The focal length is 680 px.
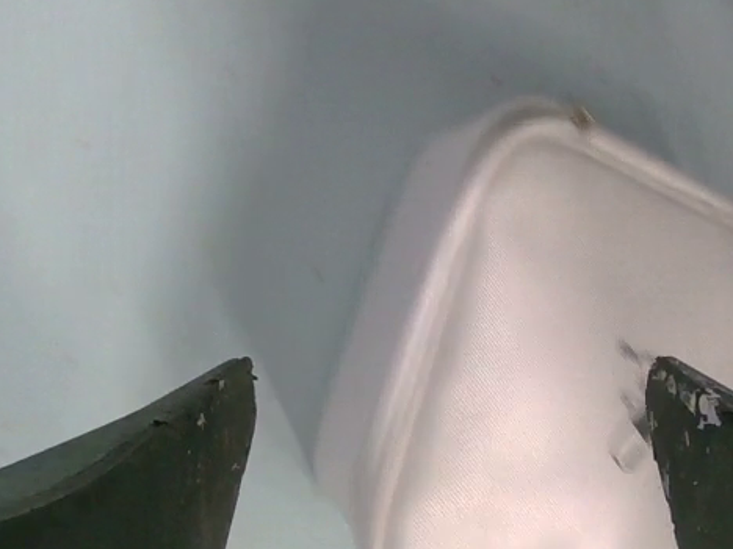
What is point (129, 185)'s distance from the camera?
1.078 feet

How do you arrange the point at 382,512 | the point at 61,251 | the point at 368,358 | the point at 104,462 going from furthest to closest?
the point at 368,358 → the point at 61,251 → the point at 382,512 → the point at 104,462

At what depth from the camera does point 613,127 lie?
1.322 feet

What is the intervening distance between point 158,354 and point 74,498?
0.26 m

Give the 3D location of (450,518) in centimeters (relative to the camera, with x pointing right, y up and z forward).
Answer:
(3.6, -10.2, 27.8)

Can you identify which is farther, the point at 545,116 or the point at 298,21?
the point at 298,21

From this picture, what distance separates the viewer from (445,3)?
1.212 feet

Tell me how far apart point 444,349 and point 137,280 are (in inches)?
5.94

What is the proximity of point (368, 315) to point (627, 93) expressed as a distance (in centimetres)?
21.6

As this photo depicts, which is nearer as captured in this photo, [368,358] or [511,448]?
[511,448]

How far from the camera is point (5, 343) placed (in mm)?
317

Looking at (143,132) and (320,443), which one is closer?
(143,132)

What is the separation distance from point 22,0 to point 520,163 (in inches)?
8.97

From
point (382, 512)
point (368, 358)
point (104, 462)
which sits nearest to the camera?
point (104, 462)

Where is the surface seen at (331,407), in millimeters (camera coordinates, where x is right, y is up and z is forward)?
(-17, -70, 358)

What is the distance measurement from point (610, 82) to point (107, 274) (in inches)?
11.91

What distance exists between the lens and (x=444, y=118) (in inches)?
14.62

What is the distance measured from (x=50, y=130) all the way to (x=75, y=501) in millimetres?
274

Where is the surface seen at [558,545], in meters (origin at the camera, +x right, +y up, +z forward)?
(0.086, -0.122, 0.292)

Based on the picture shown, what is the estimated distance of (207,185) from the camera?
338 mm

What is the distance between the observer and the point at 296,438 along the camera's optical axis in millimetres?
353

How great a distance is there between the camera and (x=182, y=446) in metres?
0.11

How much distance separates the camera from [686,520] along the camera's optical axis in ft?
0.38
